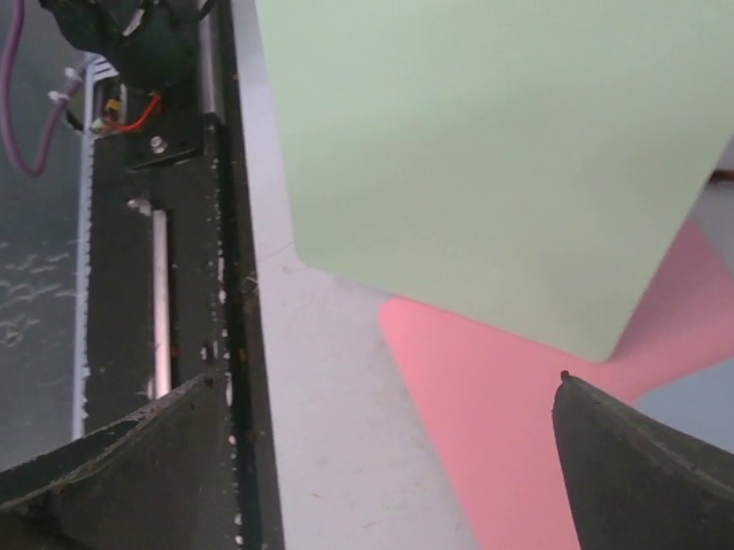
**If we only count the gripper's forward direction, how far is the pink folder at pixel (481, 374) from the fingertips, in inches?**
5.2 inches.

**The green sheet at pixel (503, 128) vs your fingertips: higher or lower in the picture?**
Higher.

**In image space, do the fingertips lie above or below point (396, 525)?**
Above.

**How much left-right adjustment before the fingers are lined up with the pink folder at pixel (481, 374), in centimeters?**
Right: 6.0 centimeters.

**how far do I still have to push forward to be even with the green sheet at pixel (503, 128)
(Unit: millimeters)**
161 millimeters.

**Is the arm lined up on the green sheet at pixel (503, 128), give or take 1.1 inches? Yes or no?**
No.

